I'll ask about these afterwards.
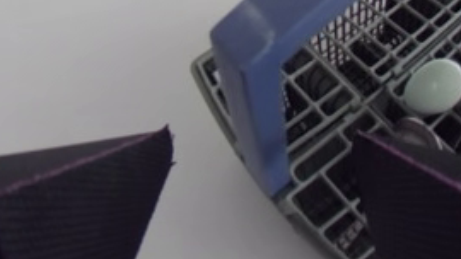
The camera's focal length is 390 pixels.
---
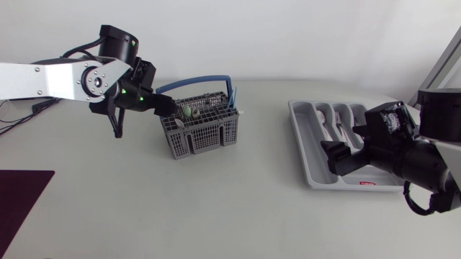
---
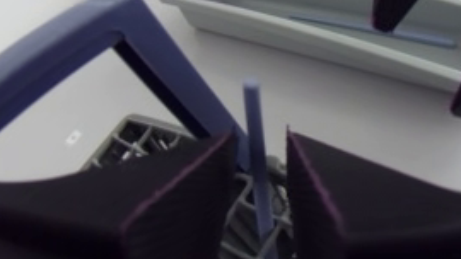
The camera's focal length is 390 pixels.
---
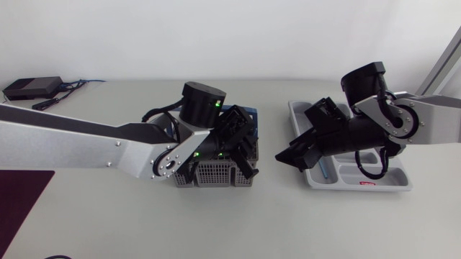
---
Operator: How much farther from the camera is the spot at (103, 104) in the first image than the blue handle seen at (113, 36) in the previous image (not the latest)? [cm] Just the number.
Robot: 26.2
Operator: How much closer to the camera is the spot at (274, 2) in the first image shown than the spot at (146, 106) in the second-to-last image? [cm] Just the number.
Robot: 30.8
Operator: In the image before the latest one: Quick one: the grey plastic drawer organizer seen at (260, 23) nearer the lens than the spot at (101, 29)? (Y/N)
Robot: N
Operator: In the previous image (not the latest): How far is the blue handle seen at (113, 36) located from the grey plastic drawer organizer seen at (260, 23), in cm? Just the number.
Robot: 25.5
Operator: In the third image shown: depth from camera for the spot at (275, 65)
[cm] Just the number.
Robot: 36.3
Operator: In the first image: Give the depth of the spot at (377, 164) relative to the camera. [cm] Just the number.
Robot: 9.1
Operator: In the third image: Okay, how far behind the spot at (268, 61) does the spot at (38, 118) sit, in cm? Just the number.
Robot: 8.3
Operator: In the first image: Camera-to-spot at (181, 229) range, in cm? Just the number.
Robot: 28.9
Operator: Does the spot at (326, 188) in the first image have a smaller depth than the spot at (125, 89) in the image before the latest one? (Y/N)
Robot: Y
